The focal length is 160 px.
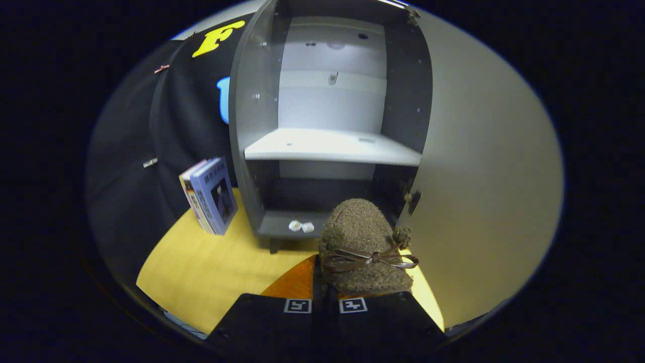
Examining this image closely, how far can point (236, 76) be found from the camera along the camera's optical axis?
156 millimetres

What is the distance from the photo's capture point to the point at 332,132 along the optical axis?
444 millimetres

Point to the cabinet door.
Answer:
(484, 172)

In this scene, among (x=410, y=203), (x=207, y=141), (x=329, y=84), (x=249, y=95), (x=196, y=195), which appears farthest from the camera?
(x=207, y=141)

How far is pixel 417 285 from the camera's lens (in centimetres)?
31.5

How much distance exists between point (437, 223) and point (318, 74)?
1.775 feet

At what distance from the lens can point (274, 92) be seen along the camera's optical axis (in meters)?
0.366

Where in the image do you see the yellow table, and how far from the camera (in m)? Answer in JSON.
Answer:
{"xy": [211, 272], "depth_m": 0.309}

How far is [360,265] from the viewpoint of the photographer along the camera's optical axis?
10.2cm

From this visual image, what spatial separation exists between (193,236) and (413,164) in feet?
2.264

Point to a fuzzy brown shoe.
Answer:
[362,247]

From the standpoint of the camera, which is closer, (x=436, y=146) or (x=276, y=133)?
(x=436, y=146)

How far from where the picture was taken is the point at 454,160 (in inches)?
7.67

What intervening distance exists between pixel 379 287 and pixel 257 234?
1.021 ft

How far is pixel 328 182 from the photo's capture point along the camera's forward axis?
1.858 feet

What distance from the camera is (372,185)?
1.836 ft

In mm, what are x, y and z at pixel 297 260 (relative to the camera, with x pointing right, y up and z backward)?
(-79, -224, -402)

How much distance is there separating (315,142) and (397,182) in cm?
23.6

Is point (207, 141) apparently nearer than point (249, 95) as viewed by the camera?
No

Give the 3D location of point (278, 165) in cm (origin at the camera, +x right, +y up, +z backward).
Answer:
(-16.2, 8.8, -54.3)

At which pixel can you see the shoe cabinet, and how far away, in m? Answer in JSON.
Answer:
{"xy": [327, 152], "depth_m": 0.265}
